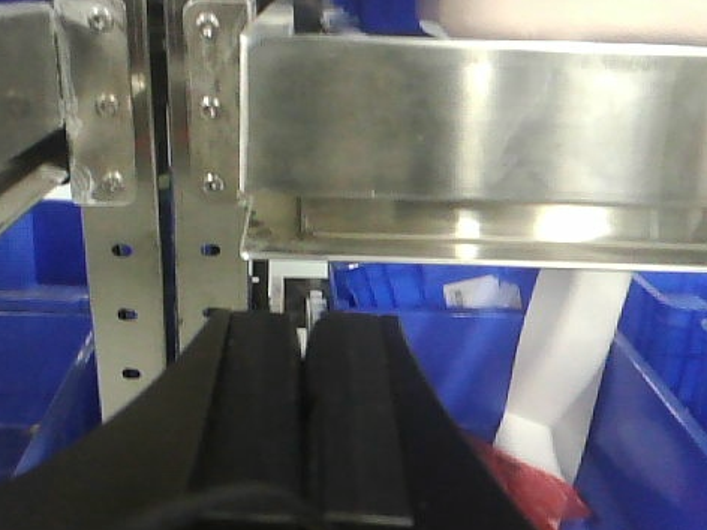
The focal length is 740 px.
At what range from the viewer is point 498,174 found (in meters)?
0.294

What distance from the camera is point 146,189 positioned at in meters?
0.441

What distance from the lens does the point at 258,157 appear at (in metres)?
0.284

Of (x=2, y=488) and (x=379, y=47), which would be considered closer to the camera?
(x=2, y=488)

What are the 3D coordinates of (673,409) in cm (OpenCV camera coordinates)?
(33.4, 15.0, 83.2)

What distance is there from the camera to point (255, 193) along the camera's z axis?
0.297 meters

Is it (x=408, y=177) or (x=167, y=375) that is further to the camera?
(x=408, y=177)

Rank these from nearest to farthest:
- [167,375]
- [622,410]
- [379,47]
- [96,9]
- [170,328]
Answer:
[167,375] → [379,47] → [96,9] → [170,328] → [622,410]

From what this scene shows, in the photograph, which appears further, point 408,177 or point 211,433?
point 408,177

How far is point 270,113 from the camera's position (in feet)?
0.915

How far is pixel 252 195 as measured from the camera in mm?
301

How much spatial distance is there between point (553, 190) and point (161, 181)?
24.4cm

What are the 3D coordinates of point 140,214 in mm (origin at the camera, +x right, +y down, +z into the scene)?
(-134, -31, 452)

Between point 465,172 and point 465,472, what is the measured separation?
8.74 inches

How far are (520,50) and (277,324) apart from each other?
0.672 ft

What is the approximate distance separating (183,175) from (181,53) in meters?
0.078

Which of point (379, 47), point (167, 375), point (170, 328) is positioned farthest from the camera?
point (170, 328)

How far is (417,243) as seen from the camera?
326 mm

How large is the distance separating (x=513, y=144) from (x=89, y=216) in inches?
10.93

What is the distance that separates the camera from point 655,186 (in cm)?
30.3

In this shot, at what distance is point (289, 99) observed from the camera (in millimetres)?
277

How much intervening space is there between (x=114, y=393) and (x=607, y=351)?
59.8 centimetres

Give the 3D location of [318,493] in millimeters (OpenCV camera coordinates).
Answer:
(-4, 22, 74)
